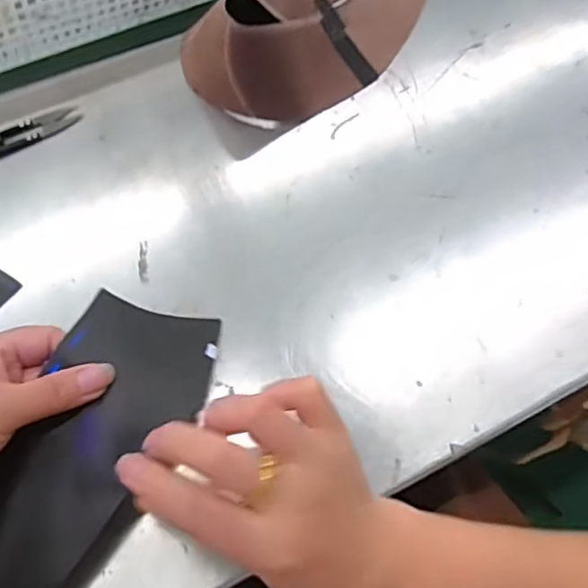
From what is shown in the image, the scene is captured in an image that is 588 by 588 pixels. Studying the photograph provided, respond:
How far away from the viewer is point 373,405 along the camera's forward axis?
0.39 metres

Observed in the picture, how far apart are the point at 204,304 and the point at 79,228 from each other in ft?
0.35

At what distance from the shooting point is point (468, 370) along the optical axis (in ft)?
1.31

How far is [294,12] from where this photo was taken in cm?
48.5

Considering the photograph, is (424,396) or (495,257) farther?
(495,257)

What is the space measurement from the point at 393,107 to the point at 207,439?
0.34 meters

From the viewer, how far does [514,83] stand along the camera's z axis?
507 millimetres

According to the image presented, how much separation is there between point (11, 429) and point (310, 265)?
0.22 meters

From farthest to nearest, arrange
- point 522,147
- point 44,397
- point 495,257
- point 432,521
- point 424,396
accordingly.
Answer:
point 522,147 > point 495,257 > point 424,396 > point 432,521 > point 44,397

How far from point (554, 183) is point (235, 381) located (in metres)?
0.29

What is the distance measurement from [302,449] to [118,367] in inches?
4.43

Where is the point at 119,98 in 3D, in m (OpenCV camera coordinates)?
(-0.143, -0.160, 0.465)

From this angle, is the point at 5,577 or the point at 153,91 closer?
the point at 5,577

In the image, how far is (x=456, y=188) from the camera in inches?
17.99

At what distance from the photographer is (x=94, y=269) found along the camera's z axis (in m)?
0.40

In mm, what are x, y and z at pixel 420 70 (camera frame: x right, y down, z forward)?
(108, -192, 508)

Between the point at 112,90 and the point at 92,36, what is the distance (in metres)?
0.10

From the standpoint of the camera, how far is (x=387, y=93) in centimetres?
49.3

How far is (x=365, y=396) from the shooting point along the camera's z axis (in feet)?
1.28

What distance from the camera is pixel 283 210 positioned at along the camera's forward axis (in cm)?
43.3

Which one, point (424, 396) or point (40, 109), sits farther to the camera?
point (40, 109)

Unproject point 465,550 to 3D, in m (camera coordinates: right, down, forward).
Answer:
(0.084, 0.126, 0.328)

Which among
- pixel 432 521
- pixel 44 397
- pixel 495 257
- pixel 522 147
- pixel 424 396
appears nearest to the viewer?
pixel 44 397
